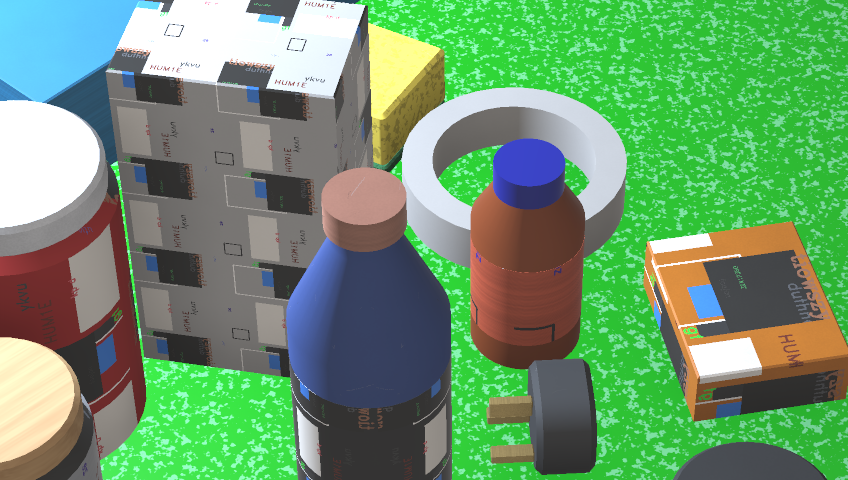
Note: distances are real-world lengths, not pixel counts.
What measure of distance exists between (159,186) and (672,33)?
34.3cm

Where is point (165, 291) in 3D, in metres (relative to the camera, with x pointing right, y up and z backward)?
(-0.110, -0.022, -1.007)

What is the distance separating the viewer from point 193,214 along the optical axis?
0.972 metres

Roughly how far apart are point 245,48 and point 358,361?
15.6 cm

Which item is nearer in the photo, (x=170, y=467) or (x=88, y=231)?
(x=88, y=231)

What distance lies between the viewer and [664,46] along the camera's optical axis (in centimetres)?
119.4

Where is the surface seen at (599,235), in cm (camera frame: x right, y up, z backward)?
(8.0, 0.2, -108.1)

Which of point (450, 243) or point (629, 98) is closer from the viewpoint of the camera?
point (450, 243)

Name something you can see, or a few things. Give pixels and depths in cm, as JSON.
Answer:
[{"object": "box", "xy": [233, 164], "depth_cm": 94.8}]

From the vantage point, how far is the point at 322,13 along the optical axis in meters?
0.952

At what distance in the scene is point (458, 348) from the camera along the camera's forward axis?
1.042m

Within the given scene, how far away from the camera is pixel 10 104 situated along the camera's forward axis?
37.20 inches

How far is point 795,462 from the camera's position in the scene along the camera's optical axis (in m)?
0.847

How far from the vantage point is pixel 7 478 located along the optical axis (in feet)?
2.831

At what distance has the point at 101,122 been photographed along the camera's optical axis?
1.112 m

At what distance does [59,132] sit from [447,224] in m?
0.209

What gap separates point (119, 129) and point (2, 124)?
46 millimetres

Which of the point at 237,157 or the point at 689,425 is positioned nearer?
the point at 237,157
